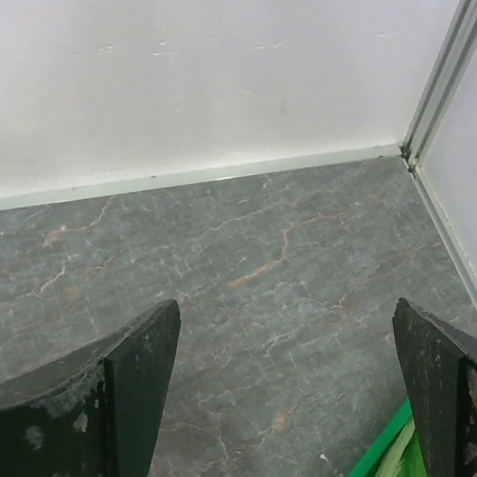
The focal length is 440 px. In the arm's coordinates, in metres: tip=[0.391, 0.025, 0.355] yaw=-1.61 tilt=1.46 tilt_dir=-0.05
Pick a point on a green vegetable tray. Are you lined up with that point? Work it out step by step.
Green vegetable tray: pixel (361, 475)
Going straight down, the gripper lands at: (266, 461)
Error right in the picture ≈ 0.081 m
Error up in the picture ≈ -0.020 m
Picture right, in the arm's axes = (cos(yaw), sin(yaw)) = (cos(-1.61), sin(-1.61)) = (-0.039, -0.999)
Picture up, in the arm's axes = (-sin(yaw), cos(yaw)) = (0.999, -0.039)
Move = error right × picture right + error up × picture up = 0.081 × (-0.039, -0.999) + (-0.020) × (0.999, -0.039) = (-0.023, -0.080) m
New position = tip + move = (0.391, 0.025) + (-0.023, -0.080) = (0.368, -0.055) m
Distance to move = √((-0.023)² + (-0.080)²) = 0.083 m
Lined up (within 0.02 m)? 0.083 ≥ 0.02, so no
